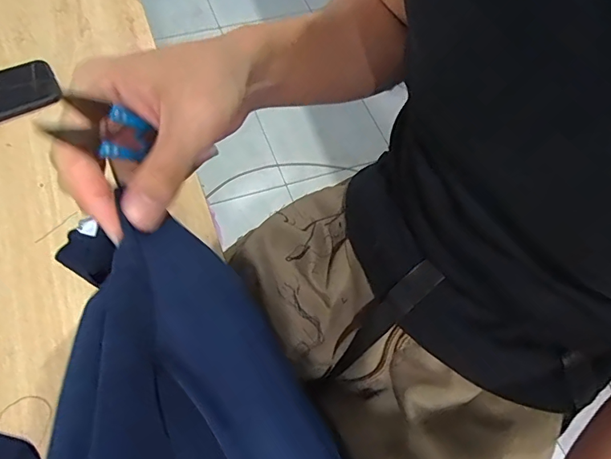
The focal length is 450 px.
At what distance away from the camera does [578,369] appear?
1.280 feet

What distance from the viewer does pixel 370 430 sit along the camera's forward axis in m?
0.42

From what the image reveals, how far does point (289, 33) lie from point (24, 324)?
371 mm

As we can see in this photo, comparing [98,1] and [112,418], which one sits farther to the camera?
[98,1]

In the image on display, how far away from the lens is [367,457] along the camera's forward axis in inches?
16.09

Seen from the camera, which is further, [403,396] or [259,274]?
[259,274]

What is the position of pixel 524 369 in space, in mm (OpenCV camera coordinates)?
(179, 115, 384)

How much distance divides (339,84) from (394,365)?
262 mm

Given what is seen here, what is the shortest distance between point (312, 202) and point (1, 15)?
536 millimetres

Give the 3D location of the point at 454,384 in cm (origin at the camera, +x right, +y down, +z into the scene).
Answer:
(12.8, 13.4, 39.8)

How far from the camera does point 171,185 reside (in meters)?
0.24

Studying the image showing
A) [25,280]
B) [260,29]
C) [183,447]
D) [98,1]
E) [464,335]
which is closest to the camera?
[183,447]

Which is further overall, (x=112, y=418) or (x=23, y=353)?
(x=23, y=353)

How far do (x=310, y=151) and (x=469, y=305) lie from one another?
120.1 centimetres

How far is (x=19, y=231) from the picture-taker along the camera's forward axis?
46.9cm

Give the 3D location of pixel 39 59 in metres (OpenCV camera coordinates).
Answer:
(-0.361, -0.230, 0.587)

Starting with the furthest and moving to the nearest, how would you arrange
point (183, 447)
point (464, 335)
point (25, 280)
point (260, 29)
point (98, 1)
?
point (98, 1), point (25, 280), point (464, 335), point (260, 29), point (183, 447)

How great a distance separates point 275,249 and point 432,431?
23.1 centimetres

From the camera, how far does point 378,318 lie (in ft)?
1.35

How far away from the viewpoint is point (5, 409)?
390mm

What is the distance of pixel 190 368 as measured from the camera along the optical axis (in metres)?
0.20

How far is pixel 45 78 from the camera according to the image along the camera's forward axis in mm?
577

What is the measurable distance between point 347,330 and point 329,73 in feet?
0.80
